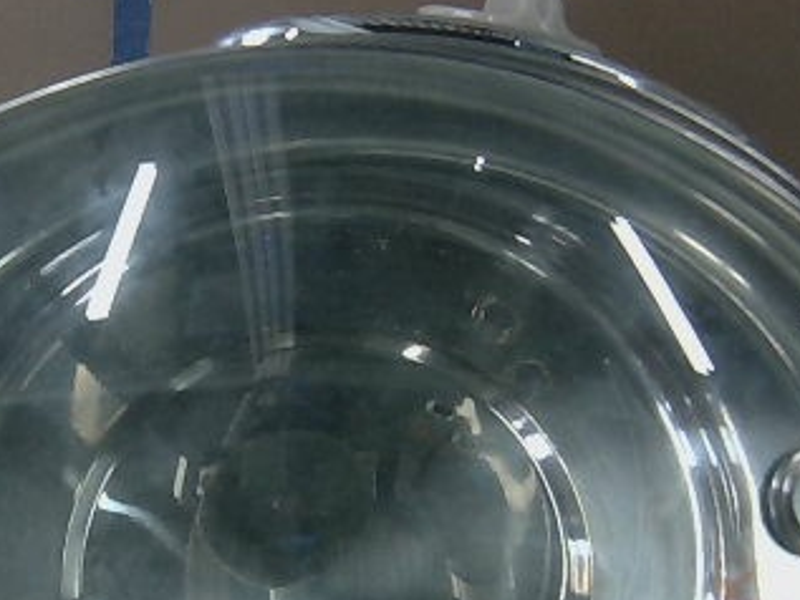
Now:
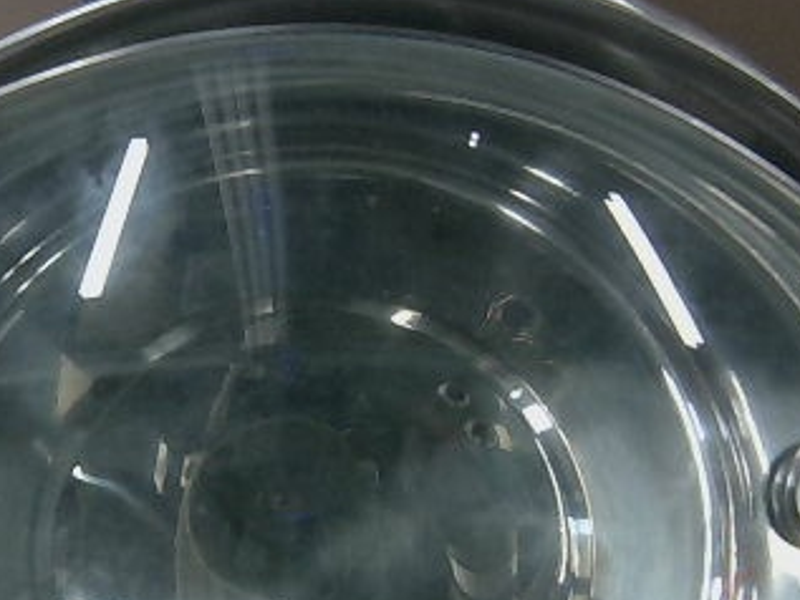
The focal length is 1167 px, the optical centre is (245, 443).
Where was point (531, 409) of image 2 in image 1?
[532, 438]
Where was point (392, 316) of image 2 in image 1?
[402, 350]
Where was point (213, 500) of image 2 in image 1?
[231, 524]
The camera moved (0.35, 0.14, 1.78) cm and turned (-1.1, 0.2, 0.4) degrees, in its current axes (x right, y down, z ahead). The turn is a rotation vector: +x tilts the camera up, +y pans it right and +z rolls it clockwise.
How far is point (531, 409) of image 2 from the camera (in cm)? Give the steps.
In image 1: (532, 438)
Lens distortion: small
Corrected for the turn = (532, 438) rotated by (1.1, -0.2, -0.4) degrees = (528, 414)
Disparity in y = 414 - 409 = 5 px, too small to triangulate
Depth by eye ≈ 26.4 cm
